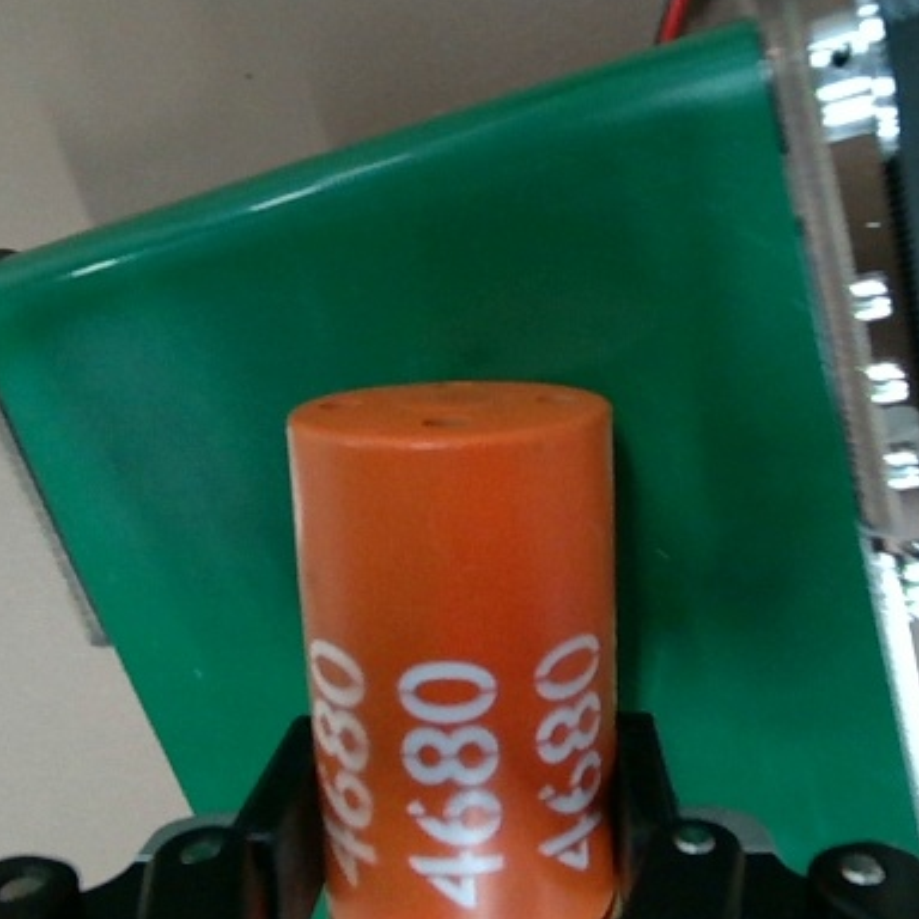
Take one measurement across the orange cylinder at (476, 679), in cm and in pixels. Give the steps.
Real span ~ 4.2 cm
Edge pixels: (308, 686), (612, 675)
Span in pixels = sqrt((612 - 308)**2 + (686 - 675)**2) = 304 px
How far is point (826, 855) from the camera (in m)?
0.111
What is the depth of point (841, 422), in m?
0.143
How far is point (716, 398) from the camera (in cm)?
14.6
